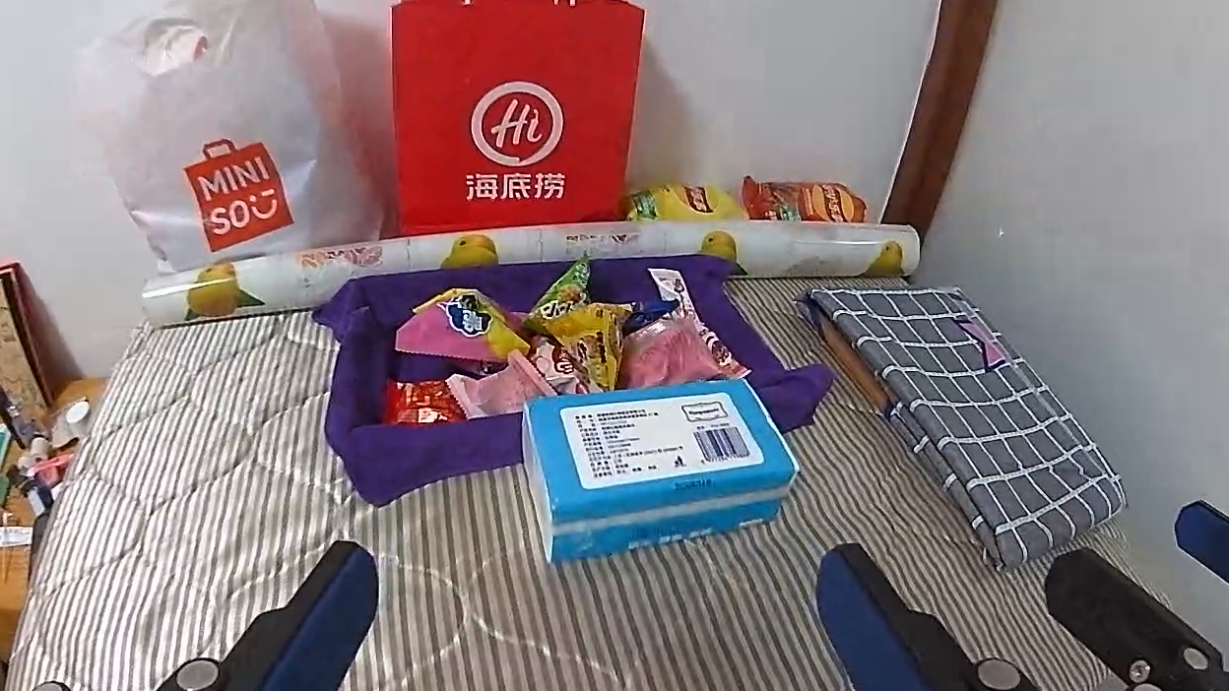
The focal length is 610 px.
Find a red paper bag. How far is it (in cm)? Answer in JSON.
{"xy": [511, 89], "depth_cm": 49.4}
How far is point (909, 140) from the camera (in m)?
0.752
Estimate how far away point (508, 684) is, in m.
0.292
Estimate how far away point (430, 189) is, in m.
0.545
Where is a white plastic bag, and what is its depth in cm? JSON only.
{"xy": [216, 107], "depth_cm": 39.3}
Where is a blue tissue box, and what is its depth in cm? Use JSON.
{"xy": [626, 467], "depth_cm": 34.4}
